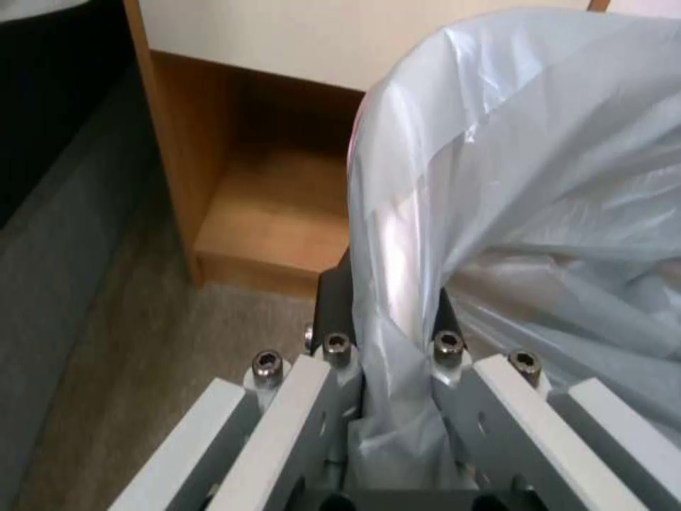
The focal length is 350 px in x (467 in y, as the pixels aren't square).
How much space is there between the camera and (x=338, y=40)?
0.963ft

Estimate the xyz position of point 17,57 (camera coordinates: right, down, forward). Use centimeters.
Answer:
(-26.6, -12.1, 28.3)

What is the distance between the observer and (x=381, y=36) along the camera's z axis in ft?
0.943

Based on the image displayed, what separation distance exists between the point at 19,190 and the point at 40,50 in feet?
0.317

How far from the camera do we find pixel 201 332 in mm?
485

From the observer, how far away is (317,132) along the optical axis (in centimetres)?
63.7

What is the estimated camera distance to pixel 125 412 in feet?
1.381

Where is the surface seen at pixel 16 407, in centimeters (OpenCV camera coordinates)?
(-33.9, 12.1, 35.9)

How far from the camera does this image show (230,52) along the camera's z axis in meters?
0.309

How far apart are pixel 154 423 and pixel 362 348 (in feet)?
1.369

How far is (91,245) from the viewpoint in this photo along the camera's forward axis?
18.31 inches

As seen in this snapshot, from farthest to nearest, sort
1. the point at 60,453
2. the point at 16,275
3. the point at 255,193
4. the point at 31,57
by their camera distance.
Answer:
the point at 255,193
the point at 60,453
the point at 16,275
the point at 31,57

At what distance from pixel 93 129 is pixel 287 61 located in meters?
0.307

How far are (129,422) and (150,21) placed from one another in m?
0.339

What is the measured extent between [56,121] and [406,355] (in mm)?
408

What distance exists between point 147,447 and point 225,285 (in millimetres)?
187

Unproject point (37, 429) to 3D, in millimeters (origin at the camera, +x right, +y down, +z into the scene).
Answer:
(-346, 150, 392)

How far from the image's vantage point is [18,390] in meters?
0.360

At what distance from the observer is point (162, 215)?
0.572 meters

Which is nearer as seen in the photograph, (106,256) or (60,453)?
(60,453)

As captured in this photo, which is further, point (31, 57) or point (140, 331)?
point (140, 331)

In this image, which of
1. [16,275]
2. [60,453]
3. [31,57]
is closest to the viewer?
[31,57]
